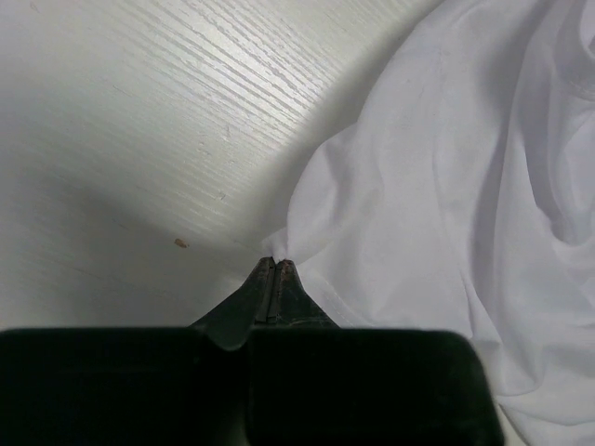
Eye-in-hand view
Relative to the camera, the white cloth at (x=438, y=187) sits at a depth of 195 millimeters.
In this image, the depth of the surface at (x=27, y=202) is roughly 148 millimeters.
The camera is separated from the surface at (x=199, y=251) by 174 millimeters.
The camera is separated from the surface at (x=557, y=206) by 204 millimeters.
